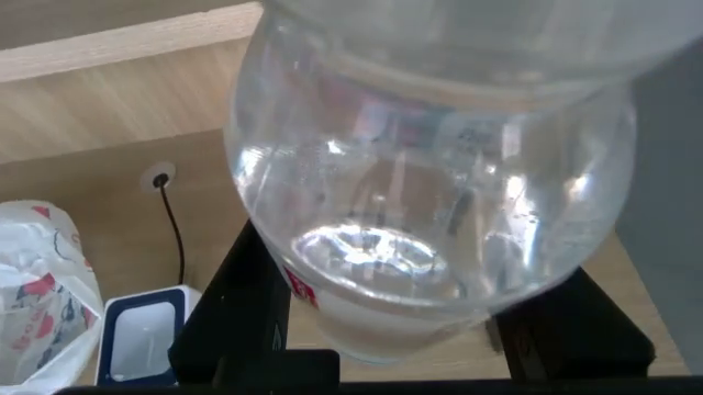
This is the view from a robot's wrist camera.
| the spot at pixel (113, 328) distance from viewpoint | 0.360 metres |
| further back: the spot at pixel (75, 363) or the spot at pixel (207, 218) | the spot at pixel (207, 218) |
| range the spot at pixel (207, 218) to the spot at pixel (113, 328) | 0.175 metres |
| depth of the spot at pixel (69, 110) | 0.542 metres |
